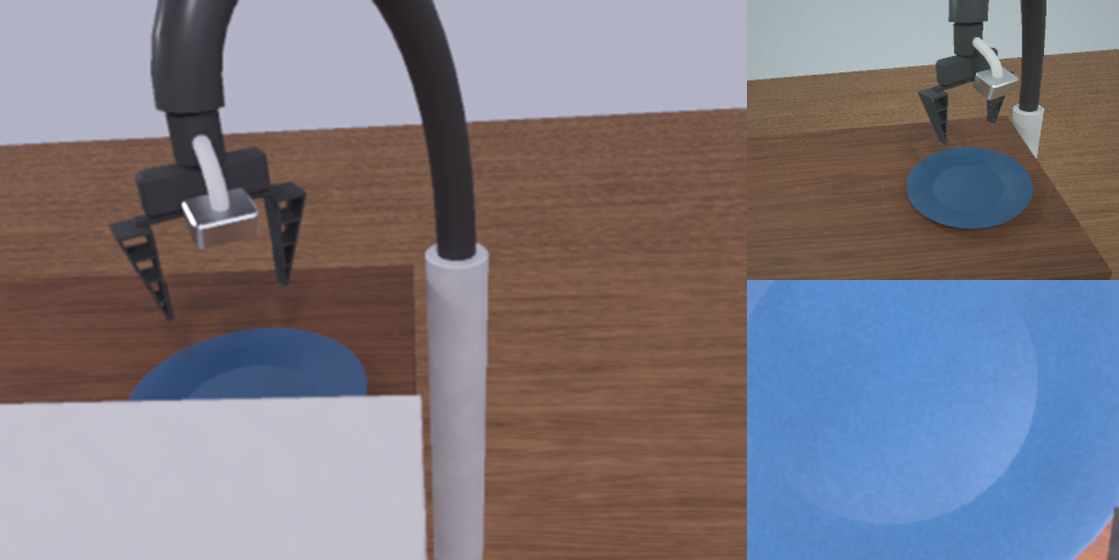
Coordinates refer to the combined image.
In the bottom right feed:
1. I'd like the distance from the camera to the plate seen at (881,356). Measure in centimetres. Roughly is fine. Use a full sentence.
In this image, the depth of the plate seen at (881,356) is roughly 23 centimetres.
2. Please tell me the depth of the surface at (852,503) as seen from the camera. Measure in centimetres. Roughly is fine. Use a full sentence.
The distance from the camera to the surface at (852,503) is 26 centimetres.
3. In this picture, how far from the camera is the surface at (771,507)? Measure in centimetres. Roughly is fine. Use a full sentence.
From where the picture was taken, the surface at (771,507) is about 25 centimetres away.
4. Compute the depth of the surface at (1042,424) in camera coordinates. Measure in centimetres. Roughly is fine. Use a full sentence.
Looking through the camera, the surface at (1042,424) is about 25 centimetres away.
5. distance the surface at (1028,515) and the surface at (773,467)
Measure in centimetres. Roughly is fine. Use a full sentence.
Going straight from the surface at (1028,515) to the surface at (773,467) covers 13 centimetres.
6. the depth at the surface at (1028,515)? Measure in centimetres. Roughly is fine. Use a full sentence.
In camera coordinates, the surface at (1028,515) has a depth of 26 centimetres.
